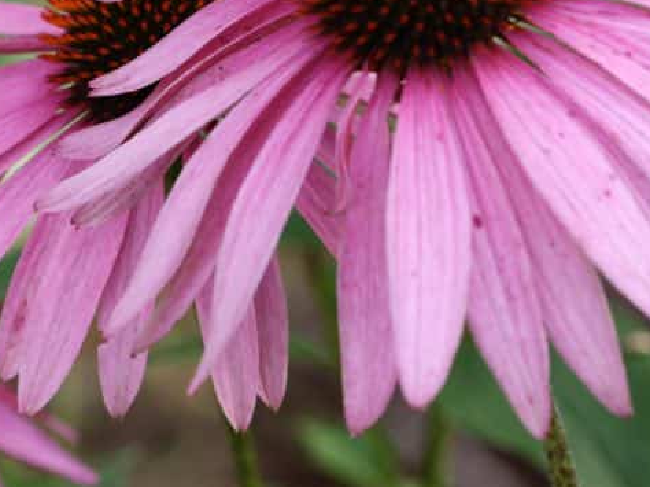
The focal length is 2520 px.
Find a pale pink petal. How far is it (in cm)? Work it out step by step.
Pixel: (425, 238)
Edge pixels: (425, 404), (428, 73)
Span in pixels = √((428 - 425)² + (404 - 73)²) = 331 px
Physical span ≈ 3.9 cm
Depth = focal length × physical span / span in pixels = 2520 × 3.9 / 331 = 29.7 cm
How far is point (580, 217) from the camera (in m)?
0.30
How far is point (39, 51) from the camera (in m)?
0.36
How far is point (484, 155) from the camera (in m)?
0.31
